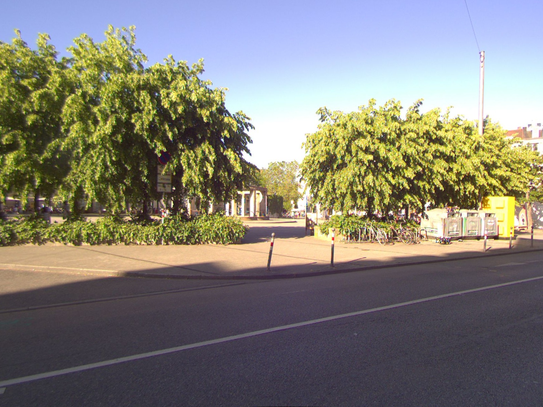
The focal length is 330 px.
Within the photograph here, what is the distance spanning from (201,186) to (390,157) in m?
8.68

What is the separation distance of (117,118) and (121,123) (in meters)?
2.32

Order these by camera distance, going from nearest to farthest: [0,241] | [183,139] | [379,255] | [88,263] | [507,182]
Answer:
[88,263] < [379,255] < [0,241] < [183,139] < [507,182]

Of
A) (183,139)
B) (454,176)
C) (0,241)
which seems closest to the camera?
(0,241)

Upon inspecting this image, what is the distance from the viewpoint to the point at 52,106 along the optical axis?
39.4ft

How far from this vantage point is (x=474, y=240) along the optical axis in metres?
16.4

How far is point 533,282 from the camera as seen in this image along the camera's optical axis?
22.6 ft

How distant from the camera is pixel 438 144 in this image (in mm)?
17093

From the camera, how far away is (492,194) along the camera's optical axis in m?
19.4

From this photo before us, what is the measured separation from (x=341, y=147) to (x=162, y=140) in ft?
26.6

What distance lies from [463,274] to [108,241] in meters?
12.3

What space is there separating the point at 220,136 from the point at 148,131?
3372mm

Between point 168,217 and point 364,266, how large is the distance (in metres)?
8.49

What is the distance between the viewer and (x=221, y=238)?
14.2 metres

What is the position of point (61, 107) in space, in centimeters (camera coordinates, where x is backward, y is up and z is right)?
(-1158, 309, -702)

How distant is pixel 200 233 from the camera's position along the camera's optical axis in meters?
14.0

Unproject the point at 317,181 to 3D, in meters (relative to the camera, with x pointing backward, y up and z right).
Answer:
(-16.98, 1.05, 2.35)

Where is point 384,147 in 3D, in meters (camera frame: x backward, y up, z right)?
(-15.96, 2.61, 5.46)

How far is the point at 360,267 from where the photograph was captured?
945 cm

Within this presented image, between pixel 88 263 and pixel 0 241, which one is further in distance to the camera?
pixel 0 241

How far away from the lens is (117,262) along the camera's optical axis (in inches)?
361

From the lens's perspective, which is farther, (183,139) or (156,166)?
(183,139)

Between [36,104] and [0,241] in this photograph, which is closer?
[36,104]
